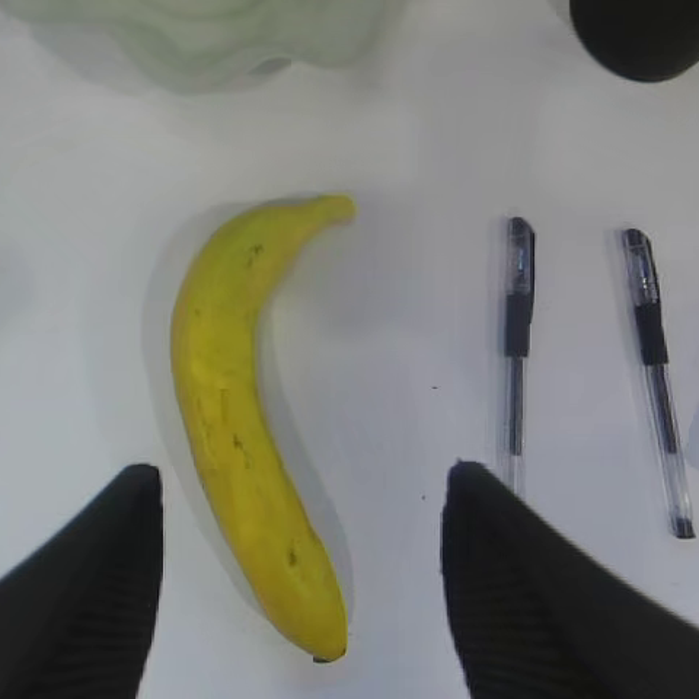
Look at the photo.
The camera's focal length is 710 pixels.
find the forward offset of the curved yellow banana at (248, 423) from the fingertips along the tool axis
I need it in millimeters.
Approx. 146 millimetres.
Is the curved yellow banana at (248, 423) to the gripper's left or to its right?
Pretty sure it's left.
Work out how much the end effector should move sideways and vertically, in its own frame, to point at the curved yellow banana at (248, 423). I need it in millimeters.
Move the gripper 19 millimetres to the left and 63 millimetres down.
